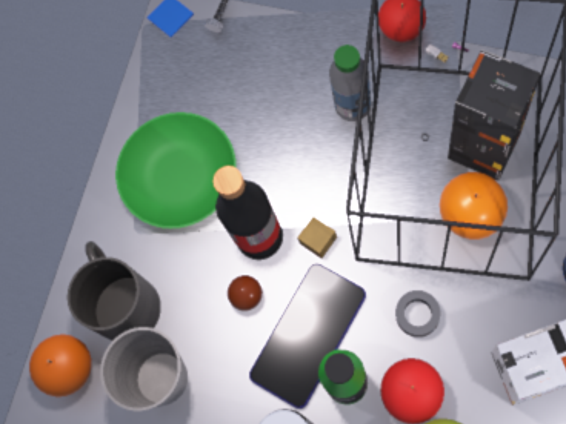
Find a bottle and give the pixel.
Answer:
(246, 214)

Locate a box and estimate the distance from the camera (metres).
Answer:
(556, 357), 1.037 metres

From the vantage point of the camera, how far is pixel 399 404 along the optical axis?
1055 mm

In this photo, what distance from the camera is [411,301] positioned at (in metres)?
1.135

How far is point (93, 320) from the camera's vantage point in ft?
3.799

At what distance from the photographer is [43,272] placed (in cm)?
211.2

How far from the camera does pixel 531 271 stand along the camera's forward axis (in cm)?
113.1

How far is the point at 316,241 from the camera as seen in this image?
3.749ft

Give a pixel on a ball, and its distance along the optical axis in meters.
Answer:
[245, 292], 1.128 meters

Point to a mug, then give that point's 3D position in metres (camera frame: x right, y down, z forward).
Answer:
(111, 295), at (-0.211, 0.102, 1.186)

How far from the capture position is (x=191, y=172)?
121.7 centimetres
